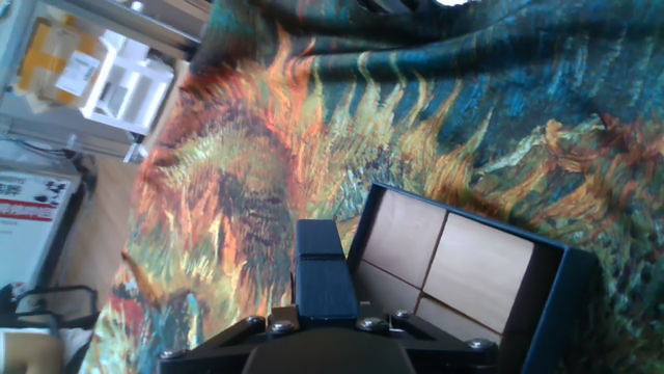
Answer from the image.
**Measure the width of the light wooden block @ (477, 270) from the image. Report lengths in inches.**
2.3

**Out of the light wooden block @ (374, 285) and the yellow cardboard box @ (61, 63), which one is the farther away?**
yellow cardboard box

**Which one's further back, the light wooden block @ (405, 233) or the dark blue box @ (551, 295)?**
light wooden block

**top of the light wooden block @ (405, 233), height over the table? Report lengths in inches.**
2.4

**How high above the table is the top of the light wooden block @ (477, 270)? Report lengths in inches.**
2.4

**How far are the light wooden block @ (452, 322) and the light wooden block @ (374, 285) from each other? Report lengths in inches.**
2.6

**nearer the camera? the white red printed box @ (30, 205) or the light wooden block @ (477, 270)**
light wooden block

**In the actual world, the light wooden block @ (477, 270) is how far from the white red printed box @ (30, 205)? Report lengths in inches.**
117.7

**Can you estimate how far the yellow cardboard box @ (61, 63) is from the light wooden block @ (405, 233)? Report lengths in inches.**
57.2

